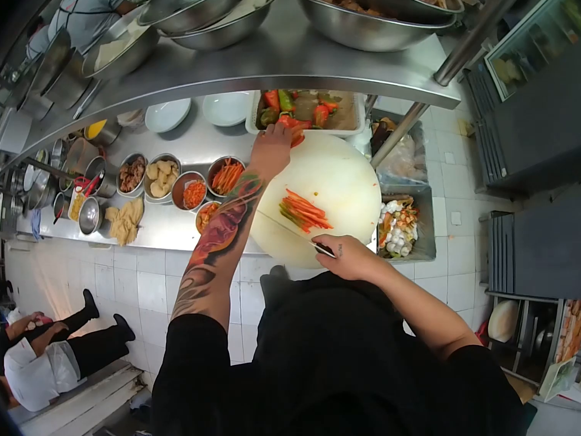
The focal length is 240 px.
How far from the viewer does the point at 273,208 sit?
1.974ft

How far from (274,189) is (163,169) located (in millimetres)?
396

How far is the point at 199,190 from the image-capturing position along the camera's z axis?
70.5 centimetres

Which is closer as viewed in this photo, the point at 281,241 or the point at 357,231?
the point at 357,231

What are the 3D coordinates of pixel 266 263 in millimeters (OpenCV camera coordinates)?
(-157, 293, 1513)

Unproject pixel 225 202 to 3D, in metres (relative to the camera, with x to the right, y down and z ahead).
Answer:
(-0.127, -0.029, 0.452)

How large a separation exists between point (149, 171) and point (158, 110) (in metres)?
0.260

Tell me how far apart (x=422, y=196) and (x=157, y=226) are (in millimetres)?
1100

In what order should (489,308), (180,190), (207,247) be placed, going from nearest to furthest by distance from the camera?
(207,247), (180,190), (489,308)

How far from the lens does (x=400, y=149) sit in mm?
980

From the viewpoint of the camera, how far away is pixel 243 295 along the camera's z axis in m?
1.433

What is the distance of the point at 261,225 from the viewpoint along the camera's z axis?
1.468 m

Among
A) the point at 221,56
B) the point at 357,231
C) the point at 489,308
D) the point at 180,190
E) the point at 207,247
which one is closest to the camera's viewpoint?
the point at 221,56

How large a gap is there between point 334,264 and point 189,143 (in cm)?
67.8

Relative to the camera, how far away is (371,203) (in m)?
0.587

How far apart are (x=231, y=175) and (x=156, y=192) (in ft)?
0.872

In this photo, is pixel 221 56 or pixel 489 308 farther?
pixel 489 308

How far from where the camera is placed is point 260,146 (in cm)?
51.9

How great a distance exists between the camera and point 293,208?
0.595 meters

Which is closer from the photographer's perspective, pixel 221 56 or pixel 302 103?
pixel 221 56

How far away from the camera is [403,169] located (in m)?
0.918

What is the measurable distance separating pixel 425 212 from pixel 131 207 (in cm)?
120.8

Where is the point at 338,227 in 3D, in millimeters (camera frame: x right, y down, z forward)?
(119, 23, 588)
